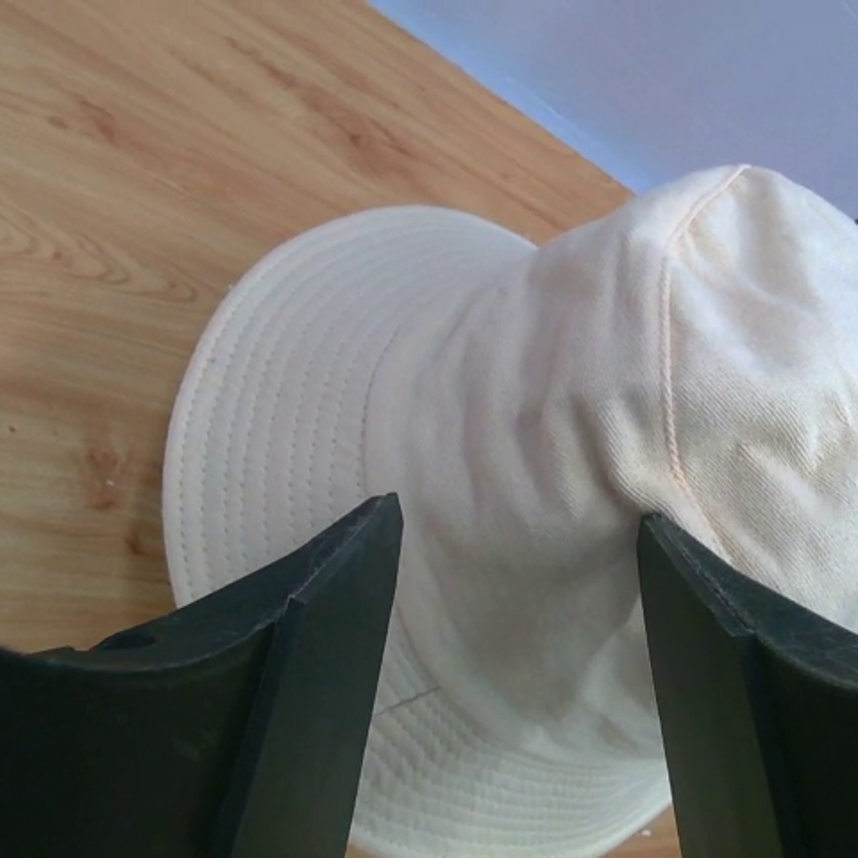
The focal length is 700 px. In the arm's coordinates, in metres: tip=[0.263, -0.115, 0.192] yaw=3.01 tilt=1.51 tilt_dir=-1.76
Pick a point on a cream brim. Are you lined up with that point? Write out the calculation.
Cream brim: at (267, 428)
Spot straight below the gripper: (414, 577)
Offset right in the picture ≈ -0.037 m
Offset up in the picture ≈ 0.044 m
Picture right, in the arm's axes = (cos(yaw), sin(yaw)) = (cos(3.01), sin(3.01)) = (-0.991, 0.131)
Picture up, in the arm's axes = (-sin(yaw), cos(yaw)) = (-0.131, -0.991)
Move = offset right · picture right + offset up · picture up = -0.037 · (-0.991, 0.131) + 0.044 · (-0.131, -0.991) = (0.031, -0.048) m
Target = tip + move = (0.263, -0.115) + (0.031, -0.048) = (0.294, -0.163) m
Distance to move = √(0.031² + (-0.048)²) = 0.057 m
Lined up (within 0.02 m)? 0.057 ≥ 0.02, so no
